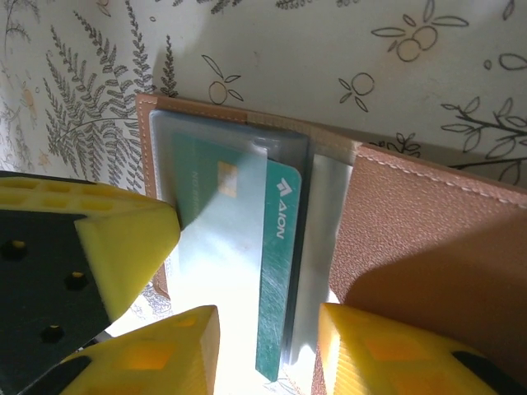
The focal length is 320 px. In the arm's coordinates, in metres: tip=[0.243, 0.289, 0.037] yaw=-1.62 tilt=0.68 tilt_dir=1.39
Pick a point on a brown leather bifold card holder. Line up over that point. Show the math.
Brown leather bifold card holder: pixel (414, 242)
Spot straight below the gripper: (283, 307)
Error right in the picture ≈ 0.033 m
Error up in the picture ≈ 0.033 m
Picture right, in the arm's axes = (cos(yaw), sin(yaw)) = (cos(-1.62), sin(-1.62)) = (-0.049, -0.999)
Picture up, in the arm's axes = (-sin(yaw), cos(yaw)) = (0.999, -0.049)
Move = error right · picture right + error up · picture up = 0.033 · (-0.049, -0.999) + 0.033 · (0.999, -0.049) = (0.031, -0.035) m
Goal = tip + move = (0.243, 0.289) + (0.031, -0.035) = (0.274, 0.254) m
Length of the move = √(0.031² + (-0.035)²) = 0.047 m
Lined up to begin with (within 0.02 m)? 0.047 ≥ 0.02, so no
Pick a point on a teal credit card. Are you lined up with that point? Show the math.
Teal credit card: pixel (284, 180)
Spot straight below the gripper: (283, 307)
Error right in the picture ≈ 0.001 m
Error up in the picture ≈ 0.041 m
Picture right, in the arm's axes = (cos(yaw), sin(yaw)) = (cos(-1.62), sin(-1.62)) = (-0.049, -0.999)
Picture up, in the arm's axes = (-sin(yaw), cos(yaw)) = (0.999, -0.049)
Move = error right · picture right + error up · picture up = 0.001 · (-0.049, -0.999) + 0.041 · (0.999, -0.049) = (0.041, -0.003) m
Goal = tip + move = (0.243, 0.289) + (0.041, -0.003) = (0.284, 0.286) m
Length of the move = √(0.041² + (-0.003)²) = 0.041 m
Lined up (within 0.02 m)? 0.041 ≥ 0.02, so no
